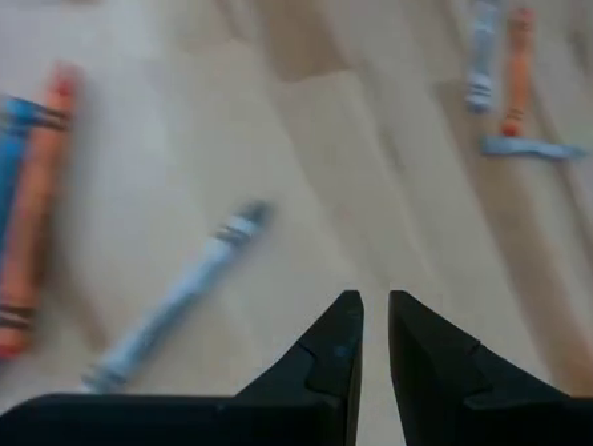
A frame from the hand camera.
[request] If the photo were rotated a quarter turn counterclockwise, would the grey crayon seen at (497, 145) end up nearer the bottom or top?
[reply] top
[request] Pick the item nearer the photo's left edge: the orange crayon seen at (21, 262) or the grey crayon seen at (497, 145)?
[reply] the orange crayon
